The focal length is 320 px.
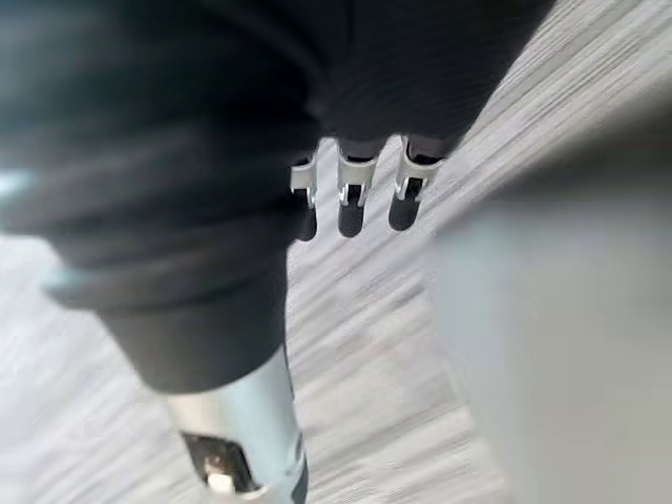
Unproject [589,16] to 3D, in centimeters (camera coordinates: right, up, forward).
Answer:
(38.2, 36.5, 45.2)

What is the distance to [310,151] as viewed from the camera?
0.198 ft

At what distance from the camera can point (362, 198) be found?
0.657 feet

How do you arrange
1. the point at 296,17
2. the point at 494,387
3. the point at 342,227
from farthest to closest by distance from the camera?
the point at 494,387 > the point at 342,227 > the point at 296,17

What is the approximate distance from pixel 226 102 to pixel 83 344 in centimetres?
124.1

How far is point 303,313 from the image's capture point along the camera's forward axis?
66.0 cm

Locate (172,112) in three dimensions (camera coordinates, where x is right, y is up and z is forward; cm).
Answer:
(-1.8, 1.8, 3.7)

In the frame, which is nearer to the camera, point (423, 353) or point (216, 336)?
point (216, 336)

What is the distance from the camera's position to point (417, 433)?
0.575 meters

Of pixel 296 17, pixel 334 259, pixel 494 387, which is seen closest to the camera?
pixel 296 17

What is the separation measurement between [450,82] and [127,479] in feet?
4.087

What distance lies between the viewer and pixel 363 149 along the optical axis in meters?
0.134

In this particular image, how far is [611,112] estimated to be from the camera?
0.446 metres

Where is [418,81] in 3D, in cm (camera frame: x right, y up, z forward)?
(1.9, 3.9, 6.7)

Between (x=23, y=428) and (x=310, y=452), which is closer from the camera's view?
(x=310, y=452)

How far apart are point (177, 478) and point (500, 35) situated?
107.3 centimetres

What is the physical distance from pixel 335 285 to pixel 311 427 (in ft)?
1.005

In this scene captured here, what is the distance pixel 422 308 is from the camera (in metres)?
0.560

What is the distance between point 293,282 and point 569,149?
1.692 feet

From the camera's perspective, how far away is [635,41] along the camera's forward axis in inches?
17.01

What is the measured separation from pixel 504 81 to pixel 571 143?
0.462ft

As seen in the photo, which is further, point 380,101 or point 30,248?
point 30,248

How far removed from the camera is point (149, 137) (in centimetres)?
3.7
